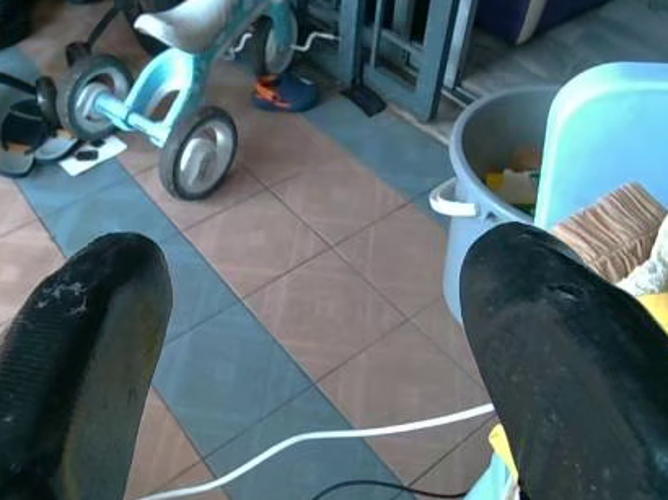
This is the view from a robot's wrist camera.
From the camera, pixel (663, 67) is more distant than pixel (533, 230) by 0.219 metres.
From the camera, pixel (416, 64) is more distant than the blue basket seen at (611, 132) by 0.840 metres.
From the camera, pixel (180, 38) is more distant than pixel (382, 458) by 0.162 metres.
